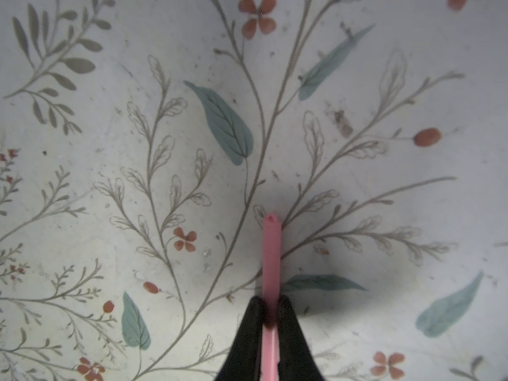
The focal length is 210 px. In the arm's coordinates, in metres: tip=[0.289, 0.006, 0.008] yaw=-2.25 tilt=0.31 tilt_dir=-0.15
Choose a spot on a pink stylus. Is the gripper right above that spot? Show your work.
Pink stylus: at (270, 257)
Spot straight below the gripper: (274, 306)
Offset right in the picture ≈ -0.001 m
Offset up in the picture ≈ 0.024 m
Picture right, in the arm's axes = (cos(yaw), sin(yaw)) = (cos(-2.25), sin(-2.25)) = (-0.628, -0.778)
Picture up, in the arm's axes = (-sin(yaw), cos(yaw)) = (0.778, -0.628)
Move = offset right × picture right + offset up × picture up = -0.001 × (-0.628, -0.778) + 0.024 × (0.778, -0.628) = (0.019, -0.014) m
Goal = tip + move = (0.289, 0.006) + (0.019, -0.014) = (0.308, -0.008) m
Length of the move = √(0.019² + (-0.014)²) = 0.024 m
Lined up (within 0.02 m)? 0.024 ≥ 0.02, so no
